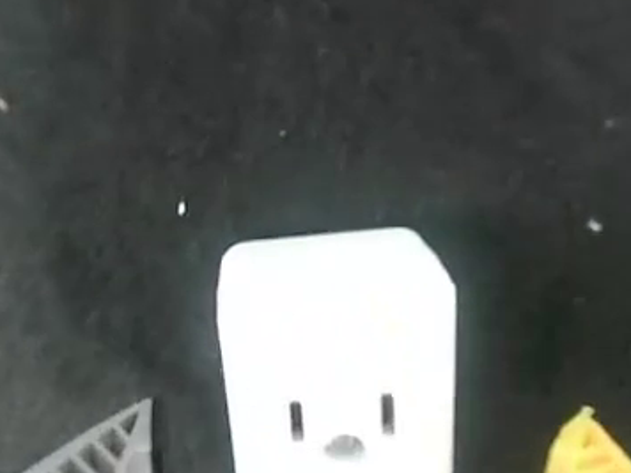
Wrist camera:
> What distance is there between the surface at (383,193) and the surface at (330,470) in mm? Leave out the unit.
41
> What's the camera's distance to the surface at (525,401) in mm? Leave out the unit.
133
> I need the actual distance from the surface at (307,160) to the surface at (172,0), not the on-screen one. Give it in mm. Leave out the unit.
29
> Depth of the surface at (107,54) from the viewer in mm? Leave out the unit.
113
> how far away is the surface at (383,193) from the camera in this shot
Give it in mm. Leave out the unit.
122
